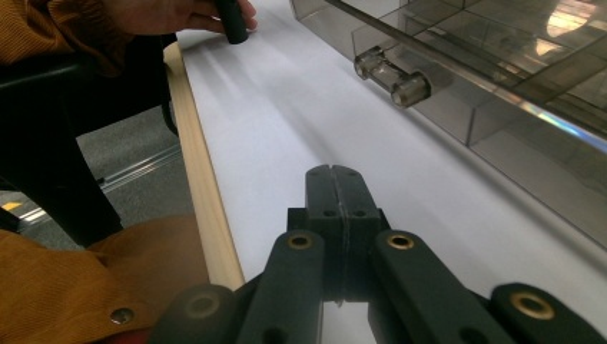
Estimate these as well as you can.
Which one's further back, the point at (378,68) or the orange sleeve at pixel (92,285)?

I'd go with the orange sleeve at pixel (92,285).

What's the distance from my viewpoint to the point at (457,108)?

It's 10 centimeters away.

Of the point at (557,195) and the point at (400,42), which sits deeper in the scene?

The point at (400,42) is deeper.

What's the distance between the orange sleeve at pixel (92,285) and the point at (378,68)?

approx 25 centimeters

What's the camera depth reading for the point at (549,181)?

About 9 centimeters from the camera.

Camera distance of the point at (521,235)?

Looks like 15 centimeters.

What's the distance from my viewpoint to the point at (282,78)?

28 centimeters from the camera.

